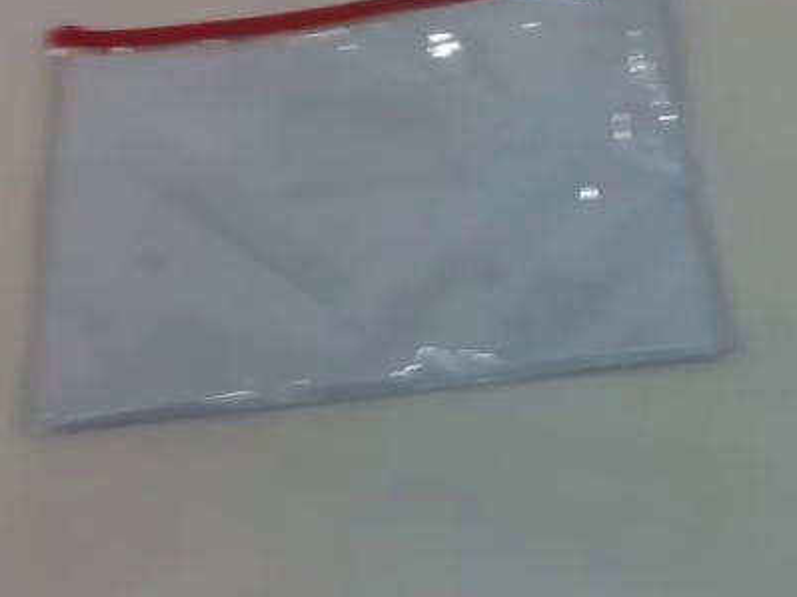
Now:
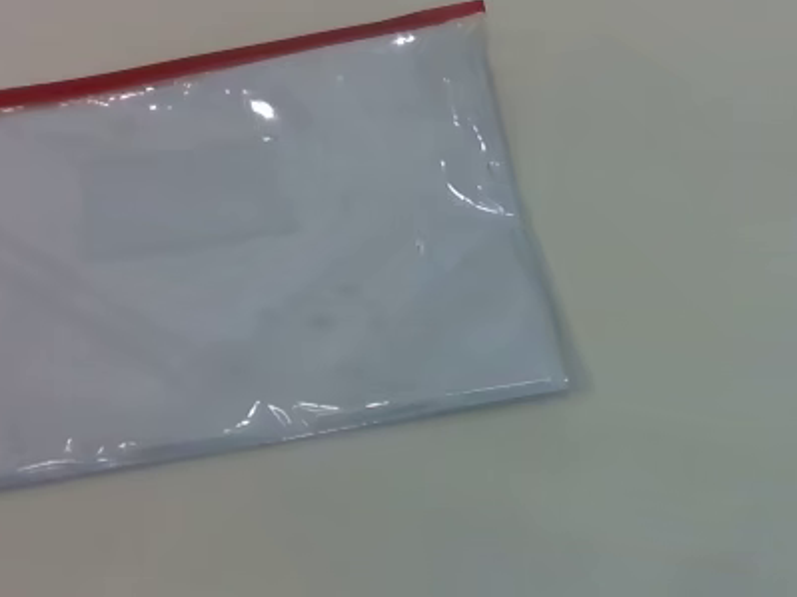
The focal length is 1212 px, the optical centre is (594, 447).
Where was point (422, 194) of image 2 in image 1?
[595, 148]
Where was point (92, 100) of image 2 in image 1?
[289, 38]
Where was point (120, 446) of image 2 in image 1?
[296, 383]
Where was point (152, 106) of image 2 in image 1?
[343, 47]
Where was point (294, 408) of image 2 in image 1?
[459, 356]
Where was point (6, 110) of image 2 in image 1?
[208, 43]
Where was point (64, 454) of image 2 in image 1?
[247, 387]
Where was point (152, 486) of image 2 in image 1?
[323, 420]
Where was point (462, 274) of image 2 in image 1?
[627, 232]
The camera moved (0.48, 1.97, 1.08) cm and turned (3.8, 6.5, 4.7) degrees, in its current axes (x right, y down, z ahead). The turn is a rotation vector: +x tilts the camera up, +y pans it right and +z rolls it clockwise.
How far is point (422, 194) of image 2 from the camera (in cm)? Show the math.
In image 1: (595, 148)
Lens distortion: small
Without the rotation = (595, 148) rotated by (-3.8, -6.5, -4.7) degrees = (437, 237)
Disparity in y = 237 - 194 = 43 px
Pixels from centre = 237 - 447 = -210 px
Depth = (focal length * move down - pixels from centre * move ahead) / disparity = (1212 * 1.97 - (-210) * 1.08) / 43 = (2387.64 - (-226.8)) / 43 = 2614.44 / 43 = 60.8 cm
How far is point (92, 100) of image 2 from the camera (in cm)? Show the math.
In image 1: (289, 38)
Lens distortion: small
Without the rotation = (289, 38) rotated by (-3.8, -6.5, -4.7) degrees = (115, 145)
Disparity in y = 145 - 100 = 45 px
Pixels from centre = 145 - 447 = -302 px
Depth = (focal length * move down - pixels from centre * move ahead) / disparity = (1212 * 1.97 - (-302) * 1.08) / 45 = (2387.64 - (-326.16)) / 45 = 2713.8 / 45 = 60.3 cm
